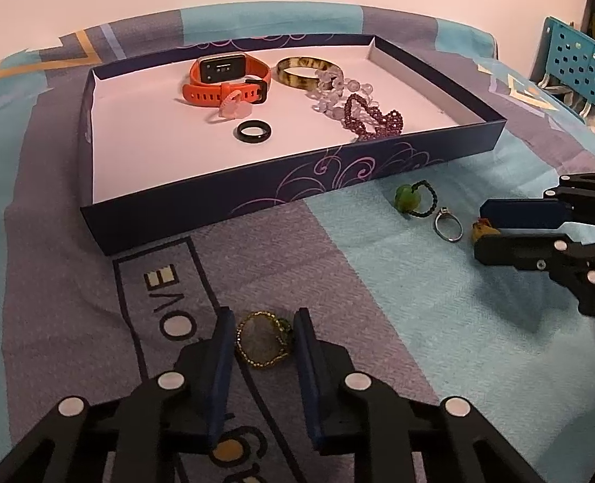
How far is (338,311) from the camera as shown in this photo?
13.7 centimetres

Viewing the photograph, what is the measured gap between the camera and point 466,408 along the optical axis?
0.222 feet

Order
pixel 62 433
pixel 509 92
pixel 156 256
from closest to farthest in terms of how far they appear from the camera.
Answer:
pixel 62 433 → pixel 156 256 → pixel 509 92

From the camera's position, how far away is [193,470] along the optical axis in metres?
0.09

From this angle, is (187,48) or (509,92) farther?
(509,92)

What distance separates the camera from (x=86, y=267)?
0.13 m

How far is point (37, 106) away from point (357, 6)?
42.6cm

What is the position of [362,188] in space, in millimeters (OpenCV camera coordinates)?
(38, -31, 189)

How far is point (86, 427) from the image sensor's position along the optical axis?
0.185ft

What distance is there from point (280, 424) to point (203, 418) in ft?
0.15

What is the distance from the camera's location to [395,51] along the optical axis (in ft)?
0.98

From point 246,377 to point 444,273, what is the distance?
0.352ft

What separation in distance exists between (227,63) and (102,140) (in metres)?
0.12

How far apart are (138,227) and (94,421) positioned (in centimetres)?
9.3

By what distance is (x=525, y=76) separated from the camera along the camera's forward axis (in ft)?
2.25

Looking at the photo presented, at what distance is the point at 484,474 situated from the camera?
0.05m

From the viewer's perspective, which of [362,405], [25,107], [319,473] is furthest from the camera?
[25,107]

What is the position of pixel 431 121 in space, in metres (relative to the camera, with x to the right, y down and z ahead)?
(0.118, -0.102, 0.256)

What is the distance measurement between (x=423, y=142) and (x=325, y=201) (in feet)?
0.24

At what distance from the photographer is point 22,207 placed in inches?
5.84

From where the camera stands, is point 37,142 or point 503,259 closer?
point 503,259

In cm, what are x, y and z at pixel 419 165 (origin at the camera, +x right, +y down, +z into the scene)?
(8.1, -4.9, 20.3)

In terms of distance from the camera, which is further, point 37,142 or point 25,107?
point 25,107
